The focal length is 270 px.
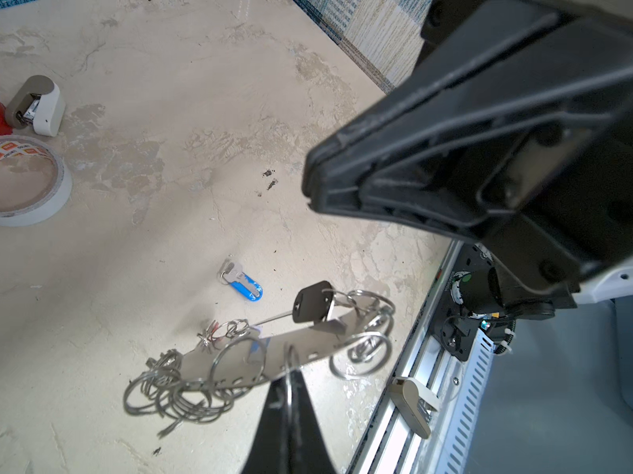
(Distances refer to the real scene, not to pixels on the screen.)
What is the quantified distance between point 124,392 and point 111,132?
11.61 inches

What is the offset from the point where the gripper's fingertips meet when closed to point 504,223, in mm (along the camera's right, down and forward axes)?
(81, -53, 14)

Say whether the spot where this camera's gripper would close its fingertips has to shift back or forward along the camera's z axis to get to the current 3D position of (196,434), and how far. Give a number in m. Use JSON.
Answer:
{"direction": "forward", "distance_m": 0.170}

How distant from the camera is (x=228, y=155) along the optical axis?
0.383 metres

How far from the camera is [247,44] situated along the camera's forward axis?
475mm

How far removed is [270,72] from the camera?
475 millimetres

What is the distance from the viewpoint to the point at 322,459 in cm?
6.2

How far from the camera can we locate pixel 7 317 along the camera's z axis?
0.224 meters

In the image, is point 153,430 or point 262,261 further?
point 262,261

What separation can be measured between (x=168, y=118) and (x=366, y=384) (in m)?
0.441

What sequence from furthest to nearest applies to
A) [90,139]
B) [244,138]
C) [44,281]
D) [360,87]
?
[360,87], [244,138], [90,139], [44,281]

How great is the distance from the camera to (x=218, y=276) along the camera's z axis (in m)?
0.322

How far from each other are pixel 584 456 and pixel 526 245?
59.9cm

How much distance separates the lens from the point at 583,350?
0.569 m

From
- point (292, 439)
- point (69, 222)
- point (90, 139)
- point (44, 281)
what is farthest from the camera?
point (90, 139)

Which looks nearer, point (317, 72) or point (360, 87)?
point (317, 72)

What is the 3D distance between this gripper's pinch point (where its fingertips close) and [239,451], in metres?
0.255

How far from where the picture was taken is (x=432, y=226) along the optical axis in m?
0.101

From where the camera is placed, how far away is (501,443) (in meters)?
0.425

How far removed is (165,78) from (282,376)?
1.497 ft

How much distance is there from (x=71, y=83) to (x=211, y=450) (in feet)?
1.499

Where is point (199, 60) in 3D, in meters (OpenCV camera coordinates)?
(-0.197, -0.277, 0.416)

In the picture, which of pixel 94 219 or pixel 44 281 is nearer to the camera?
pixel 44 281

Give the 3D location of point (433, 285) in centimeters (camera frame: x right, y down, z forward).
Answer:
(19.2, 7.6, 47.6)

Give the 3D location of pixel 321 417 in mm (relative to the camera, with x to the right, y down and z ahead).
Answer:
(3, 201, 325)

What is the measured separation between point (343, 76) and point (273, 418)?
23.98 inches

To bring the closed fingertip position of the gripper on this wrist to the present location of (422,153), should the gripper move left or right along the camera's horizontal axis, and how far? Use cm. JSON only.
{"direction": "right", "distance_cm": 4.0}
